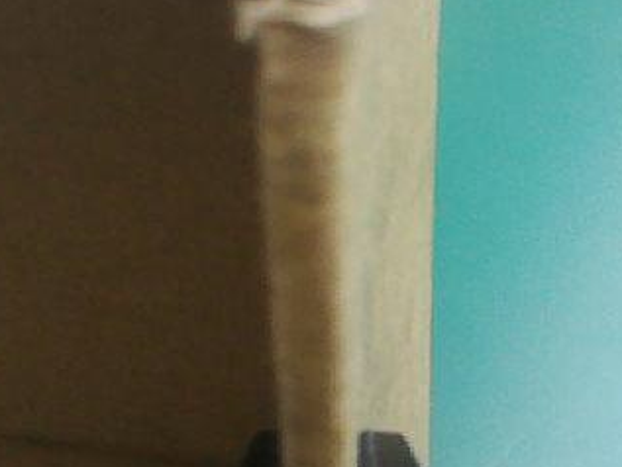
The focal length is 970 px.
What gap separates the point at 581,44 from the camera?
0.346 metres

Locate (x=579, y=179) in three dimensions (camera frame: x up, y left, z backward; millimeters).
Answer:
(17, -84, -303)

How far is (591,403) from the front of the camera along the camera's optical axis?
0.249 metres

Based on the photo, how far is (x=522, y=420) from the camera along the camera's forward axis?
0.809ft

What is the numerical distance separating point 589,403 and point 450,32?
16.2cm

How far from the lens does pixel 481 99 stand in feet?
1.088

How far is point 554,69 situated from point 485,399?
138 millimetres

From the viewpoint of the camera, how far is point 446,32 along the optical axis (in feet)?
1.178

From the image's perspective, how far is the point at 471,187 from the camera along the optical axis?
11.99 inches

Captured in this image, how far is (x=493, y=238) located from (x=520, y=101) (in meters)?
0.063

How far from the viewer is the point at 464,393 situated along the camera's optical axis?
0.254 m

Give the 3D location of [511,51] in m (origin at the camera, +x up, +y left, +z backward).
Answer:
(0.065, -0.071, -0.347)

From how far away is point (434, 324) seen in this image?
271 millimetres

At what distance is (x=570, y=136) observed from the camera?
0.316 metres

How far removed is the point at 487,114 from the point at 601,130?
0.037 metres

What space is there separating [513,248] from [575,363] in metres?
0.044

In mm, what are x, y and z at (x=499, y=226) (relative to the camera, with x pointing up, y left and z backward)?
(2, -57, -293)

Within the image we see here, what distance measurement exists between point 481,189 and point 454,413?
3.23 inches
